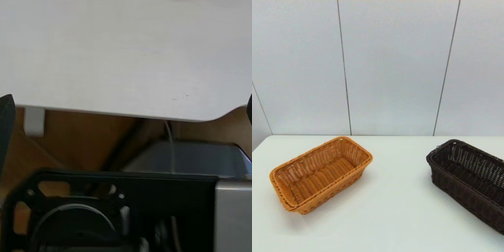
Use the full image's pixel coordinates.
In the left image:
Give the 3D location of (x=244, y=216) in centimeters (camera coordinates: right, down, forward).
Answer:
(13.8, 10.5, 36.7)

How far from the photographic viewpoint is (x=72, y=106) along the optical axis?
32.9 centimetres

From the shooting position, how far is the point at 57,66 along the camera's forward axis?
1.073ft

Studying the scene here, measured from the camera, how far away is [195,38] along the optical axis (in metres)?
0.362

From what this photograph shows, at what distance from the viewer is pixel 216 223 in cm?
36.1

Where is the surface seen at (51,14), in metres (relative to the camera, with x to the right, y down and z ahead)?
(-0.081, -0.121, 0.328)

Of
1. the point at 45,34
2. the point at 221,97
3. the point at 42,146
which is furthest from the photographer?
the point at 42,146

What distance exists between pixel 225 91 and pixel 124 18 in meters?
0.145

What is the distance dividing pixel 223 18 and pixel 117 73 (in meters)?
0.147

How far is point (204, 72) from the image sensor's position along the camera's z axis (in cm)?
36.2

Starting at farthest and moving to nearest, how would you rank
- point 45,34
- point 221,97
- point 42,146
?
point 42,146
point 221,97
point 45,34

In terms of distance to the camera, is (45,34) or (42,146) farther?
(42,146)

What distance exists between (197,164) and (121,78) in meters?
0.476

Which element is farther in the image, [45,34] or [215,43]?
[215,43]

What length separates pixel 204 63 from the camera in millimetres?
362

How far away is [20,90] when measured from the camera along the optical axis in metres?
0.318

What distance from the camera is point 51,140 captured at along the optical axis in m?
0.956

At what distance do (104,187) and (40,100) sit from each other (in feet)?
0.390

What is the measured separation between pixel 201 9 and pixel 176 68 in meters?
0.079

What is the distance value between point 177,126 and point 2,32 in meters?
0.589

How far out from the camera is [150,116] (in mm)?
346

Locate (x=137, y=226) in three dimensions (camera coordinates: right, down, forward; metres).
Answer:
(0.013, 0.114, 0.355)

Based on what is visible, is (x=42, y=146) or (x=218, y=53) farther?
(x=42, y=146)
